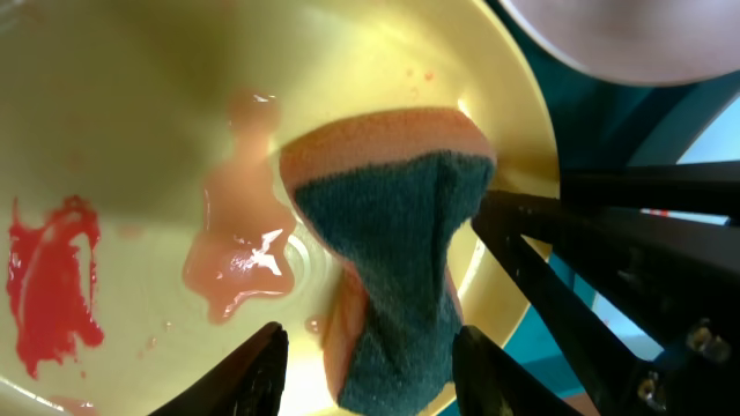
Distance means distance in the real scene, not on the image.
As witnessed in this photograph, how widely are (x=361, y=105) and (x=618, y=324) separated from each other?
17.6 cm

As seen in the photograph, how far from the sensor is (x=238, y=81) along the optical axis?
0.289 feet

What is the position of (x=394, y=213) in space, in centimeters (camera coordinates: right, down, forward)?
(0.6, 0.1, 8.8)

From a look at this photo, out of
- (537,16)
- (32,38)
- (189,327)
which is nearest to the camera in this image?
(32,38)

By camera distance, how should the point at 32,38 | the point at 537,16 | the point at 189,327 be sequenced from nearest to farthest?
the point at 32,38 → the point at 537,16 → the point at 189,327

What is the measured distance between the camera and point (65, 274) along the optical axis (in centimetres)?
9.9

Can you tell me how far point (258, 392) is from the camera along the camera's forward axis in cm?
7.3

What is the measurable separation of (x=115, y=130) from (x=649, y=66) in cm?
14.8

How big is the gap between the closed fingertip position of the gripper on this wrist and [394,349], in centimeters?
1.9

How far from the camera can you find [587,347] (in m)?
0.10

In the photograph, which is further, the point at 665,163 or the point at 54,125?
the point at 665,163

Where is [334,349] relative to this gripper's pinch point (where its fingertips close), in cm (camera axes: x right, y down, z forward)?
(-1.1, 1.5, 3.4)

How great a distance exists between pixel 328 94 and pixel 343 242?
38 mm

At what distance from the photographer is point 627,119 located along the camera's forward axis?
0.444 ft

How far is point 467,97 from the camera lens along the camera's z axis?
3.95 inches

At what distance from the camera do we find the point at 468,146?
0.306 ft

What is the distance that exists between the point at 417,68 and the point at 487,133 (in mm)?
28

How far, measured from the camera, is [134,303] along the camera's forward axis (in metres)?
0.11

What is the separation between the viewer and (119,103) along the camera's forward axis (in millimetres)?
84

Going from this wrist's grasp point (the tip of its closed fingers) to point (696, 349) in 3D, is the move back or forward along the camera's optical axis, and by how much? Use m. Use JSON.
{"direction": "back", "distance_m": 0.021}

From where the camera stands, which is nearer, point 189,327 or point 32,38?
point 32,38

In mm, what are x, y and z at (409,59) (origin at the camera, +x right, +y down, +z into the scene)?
(10, -38, 95)

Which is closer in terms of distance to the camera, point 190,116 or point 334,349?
point 190,116

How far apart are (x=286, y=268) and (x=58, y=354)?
0.230ft

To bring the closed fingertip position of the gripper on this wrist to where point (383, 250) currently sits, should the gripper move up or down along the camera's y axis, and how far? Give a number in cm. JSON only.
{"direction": "up", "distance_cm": 2.4}

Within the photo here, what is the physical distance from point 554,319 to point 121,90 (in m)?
0.12

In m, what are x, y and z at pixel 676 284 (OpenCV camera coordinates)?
(0.061, 0.015, 0.073)
